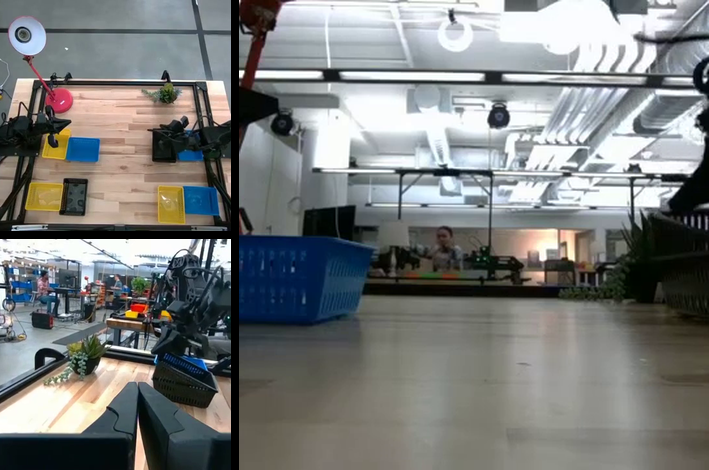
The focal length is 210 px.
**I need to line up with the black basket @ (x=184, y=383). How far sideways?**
It's 13.6 cm right.

